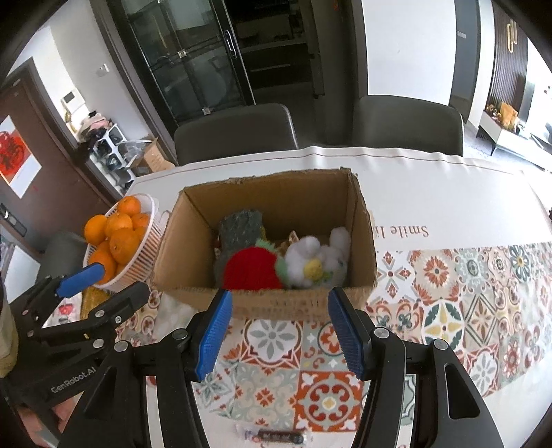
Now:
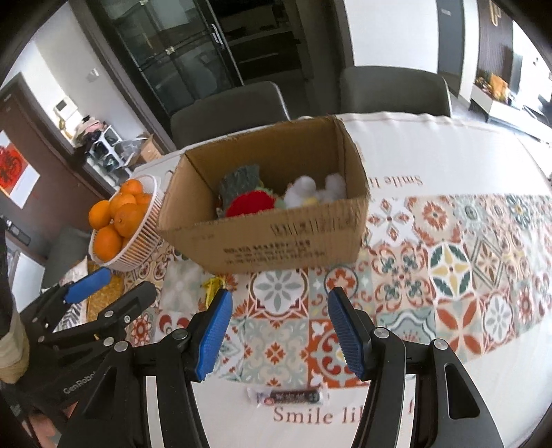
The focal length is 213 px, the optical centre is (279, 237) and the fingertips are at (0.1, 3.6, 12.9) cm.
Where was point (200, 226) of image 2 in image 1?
[198, 292]
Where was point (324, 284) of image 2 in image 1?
[317, 338]
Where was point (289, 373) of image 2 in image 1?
[277, 416]
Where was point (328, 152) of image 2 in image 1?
[337, 205]
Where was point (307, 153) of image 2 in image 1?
[314, 204]
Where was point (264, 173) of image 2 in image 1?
[267, 218]
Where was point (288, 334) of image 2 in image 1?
[278, 381]
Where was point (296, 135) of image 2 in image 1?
[305, 186]
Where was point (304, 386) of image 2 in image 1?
[290, 428]
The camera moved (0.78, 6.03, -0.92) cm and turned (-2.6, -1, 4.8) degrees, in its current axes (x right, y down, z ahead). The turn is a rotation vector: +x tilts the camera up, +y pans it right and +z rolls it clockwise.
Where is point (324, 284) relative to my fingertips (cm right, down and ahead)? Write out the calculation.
Match in image 1: (317, 338)
Lens distortion: too large to triangulate
Estimated depth ≈ 29.3 cm
Right of the camera ≈ 6.4 cm
Down from the camera ≈ 6.7 cm
Offset = (right, down, depth) - fingertips = (6.4, 6.7, 29.3) - (0.1, 3.6, 12.9) = (6.3, 3.1, 16.4) cm
If I closed now, would that point be between the fingertips? no
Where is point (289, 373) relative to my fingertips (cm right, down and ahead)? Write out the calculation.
Match in image 1: (277, 416)
Lens distortion: too large to triangulate
Estimated depth ≈ 24.4 cm
Right of the camera ≈ 1.4 cm
Down from the camera ≈ 18.4 cm
Offset = (right, down, depth) - fingertips = (1.4, 18.4, 24.4) - (0.1, 3.6, 12.9) = (1.3, 14.8, 11.5) cm
If I closed now, would that point be between the fingertips? no
